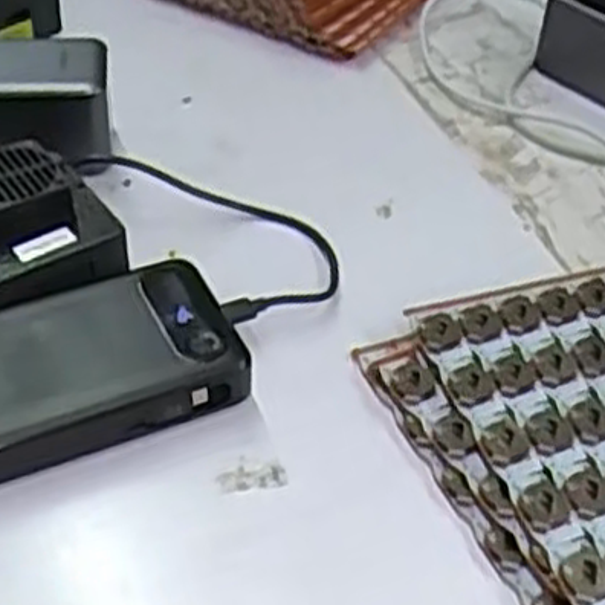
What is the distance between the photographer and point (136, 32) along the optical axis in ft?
2.09

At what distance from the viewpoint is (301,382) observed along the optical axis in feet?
1.47

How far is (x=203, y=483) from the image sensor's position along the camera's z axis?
40.4 centimetres

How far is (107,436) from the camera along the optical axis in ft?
1.34

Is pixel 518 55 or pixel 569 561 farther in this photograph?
pixel 518 55

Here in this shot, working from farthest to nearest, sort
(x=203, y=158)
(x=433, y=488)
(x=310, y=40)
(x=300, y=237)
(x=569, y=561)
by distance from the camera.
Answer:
(x=310, y=40) > (x=203, y=158) > (x=300, y=237) > (x=433, y=488) > (x=569, y=561)

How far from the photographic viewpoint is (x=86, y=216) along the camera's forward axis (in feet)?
1.51

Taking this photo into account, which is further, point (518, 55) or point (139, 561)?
point (518, 55)

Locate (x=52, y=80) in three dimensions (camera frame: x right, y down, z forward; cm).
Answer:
(-11.8, -10.5, 50.7)

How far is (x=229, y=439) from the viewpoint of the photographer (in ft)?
1.38

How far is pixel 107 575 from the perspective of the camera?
37.5 centimetres

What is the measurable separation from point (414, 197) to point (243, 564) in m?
0.24

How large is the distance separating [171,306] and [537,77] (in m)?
0.32

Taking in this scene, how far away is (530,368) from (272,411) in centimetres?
10.6

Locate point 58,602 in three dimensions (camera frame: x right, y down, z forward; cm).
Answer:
(-8.3, 10.2, 36.5)

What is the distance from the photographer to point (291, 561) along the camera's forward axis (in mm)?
385

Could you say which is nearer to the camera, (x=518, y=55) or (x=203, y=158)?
(x=203, y=158)

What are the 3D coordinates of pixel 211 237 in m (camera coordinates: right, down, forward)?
(-0.044, -0.031, 0.516)

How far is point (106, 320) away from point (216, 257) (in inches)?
3.68

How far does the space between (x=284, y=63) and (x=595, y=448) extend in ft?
1.10

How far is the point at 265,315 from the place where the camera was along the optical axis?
467mm

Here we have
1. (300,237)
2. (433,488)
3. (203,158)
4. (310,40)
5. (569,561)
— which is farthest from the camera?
(310,40)

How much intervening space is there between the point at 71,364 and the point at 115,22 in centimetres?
28.9
